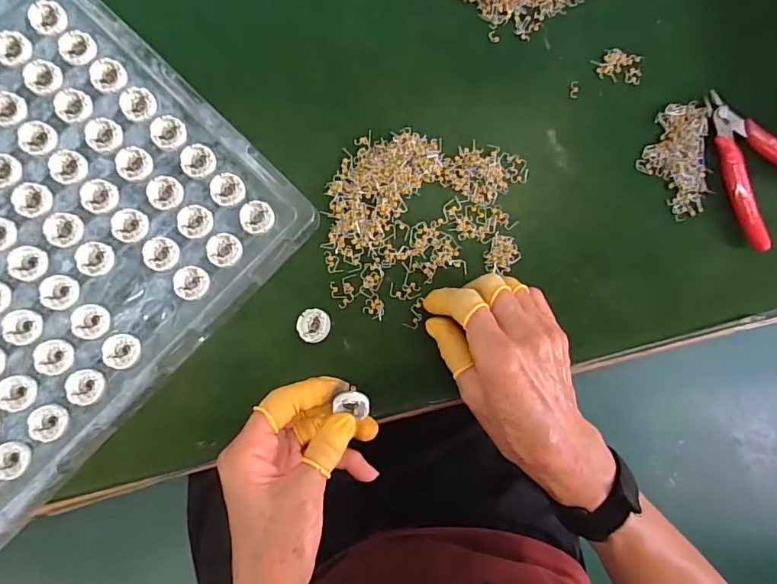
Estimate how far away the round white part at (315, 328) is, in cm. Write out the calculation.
Edge pixels: (295, 326), (331, 326)
Actual span ≈ 2.5 cm
Apparent span = 331 − 295 = 36 px
Focal length ≈ 470 px
Depth = focal length × actual span ÷ apparent span = 470 × 2.5 ÷ 36 = 32.6 cm
